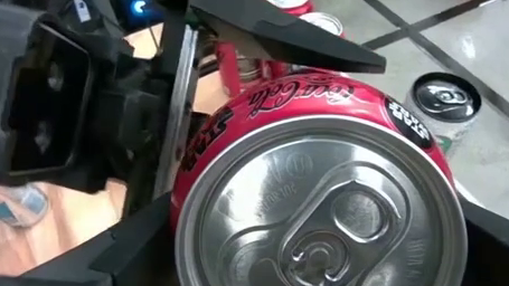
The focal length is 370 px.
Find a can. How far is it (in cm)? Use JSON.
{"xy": [318, 219], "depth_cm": 6.9}
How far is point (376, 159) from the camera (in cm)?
7.0
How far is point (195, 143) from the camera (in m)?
0.08
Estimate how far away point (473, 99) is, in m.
0.28
